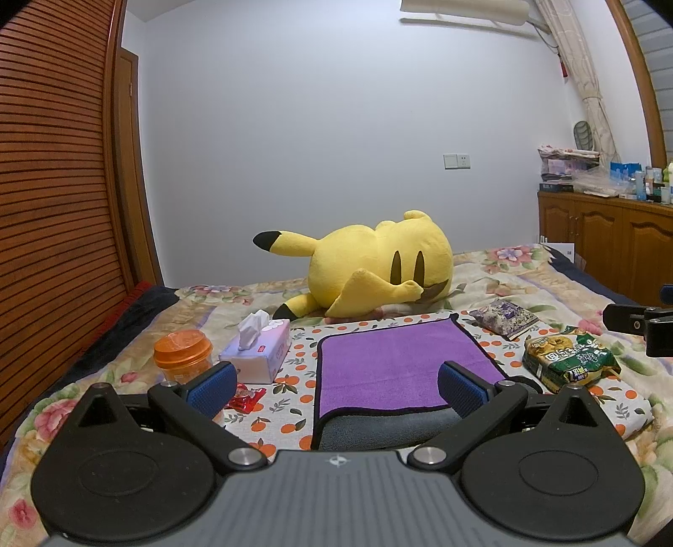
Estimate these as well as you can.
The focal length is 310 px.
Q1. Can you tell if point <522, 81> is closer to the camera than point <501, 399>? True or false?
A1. False.

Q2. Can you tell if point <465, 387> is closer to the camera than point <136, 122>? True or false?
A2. True.

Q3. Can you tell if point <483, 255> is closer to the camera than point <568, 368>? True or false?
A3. False.

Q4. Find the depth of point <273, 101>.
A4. 159.5 centimeters.

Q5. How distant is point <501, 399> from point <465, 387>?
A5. 3.0 centimeters.

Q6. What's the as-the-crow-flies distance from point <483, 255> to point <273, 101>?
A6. 145.6 centimeters.

